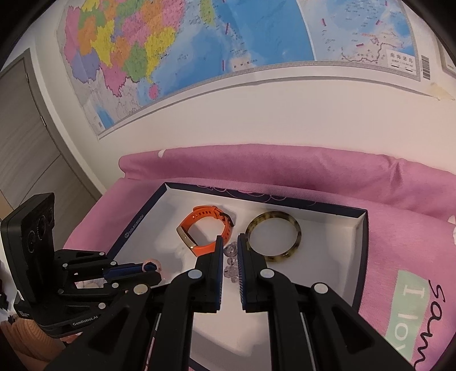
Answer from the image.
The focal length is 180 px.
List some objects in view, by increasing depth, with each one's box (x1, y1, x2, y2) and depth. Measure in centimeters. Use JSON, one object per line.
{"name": "tortoiseshell bangle", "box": [245, 211, 302, 262], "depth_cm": 20.0}
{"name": "orange smart band", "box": [176, 205, 234, 257], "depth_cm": 23.0}

